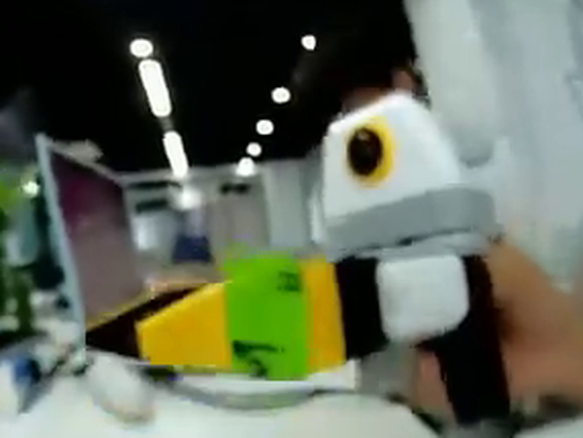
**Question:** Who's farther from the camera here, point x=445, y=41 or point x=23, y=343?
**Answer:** Point x=445, y=41.

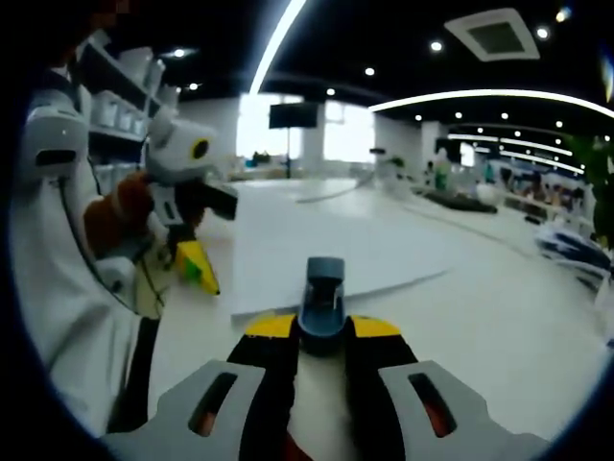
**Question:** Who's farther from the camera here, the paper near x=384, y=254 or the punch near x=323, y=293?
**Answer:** The paper.

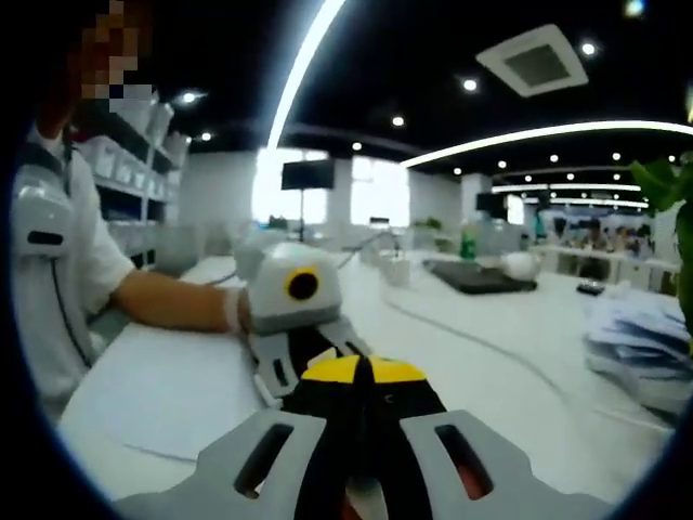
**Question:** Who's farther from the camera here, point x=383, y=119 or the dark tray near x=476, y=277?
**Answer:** Point x=383, y=119.

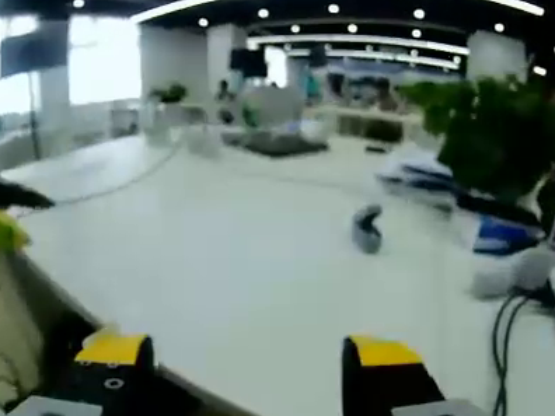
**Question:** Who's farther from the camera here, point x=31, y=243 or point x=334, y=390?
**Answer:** Point x=31, y=243.

